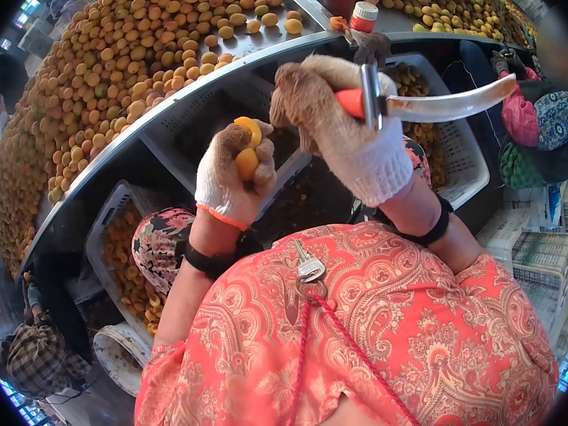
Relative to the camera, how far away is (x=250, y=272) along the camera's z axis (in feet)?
0.689

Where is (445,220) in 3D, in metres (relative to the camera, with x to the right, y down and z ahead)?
(0.165, 0.008, 0.177)

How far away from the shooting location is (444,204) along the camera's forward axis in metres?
0.172

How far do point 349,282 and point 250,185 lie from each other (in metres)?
0.156

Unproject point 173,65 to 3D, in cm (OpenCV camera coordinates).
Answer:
(-28.4, -37.7, 40.8)

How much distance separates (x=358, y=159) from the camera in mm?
125

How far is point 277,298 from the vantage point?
0.179m

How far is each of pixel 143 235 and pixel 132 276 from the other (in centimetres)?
38.0

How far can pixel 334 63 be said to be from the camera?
110mm

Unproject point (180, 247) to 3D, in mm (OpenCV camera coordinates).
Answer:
(-128, 43, 246)

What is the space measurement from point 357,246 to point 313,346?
9.9cm

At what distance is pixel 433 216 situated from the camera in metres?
0.164

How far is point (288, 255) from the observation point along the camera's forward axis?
0.224m

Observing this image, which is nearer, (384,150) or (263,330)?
(384,150)

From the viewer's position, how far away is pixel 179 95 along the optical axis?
1.161ft

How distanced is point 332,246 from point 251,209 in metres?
0.108

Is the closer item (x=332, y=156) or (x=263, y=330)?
(x=332, y=156)

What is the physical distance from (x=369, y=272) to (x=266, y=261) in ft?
0.344

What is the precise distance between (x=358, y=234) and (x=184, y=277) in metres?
0.208

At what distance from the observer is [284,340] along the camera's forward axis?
5.91 inches
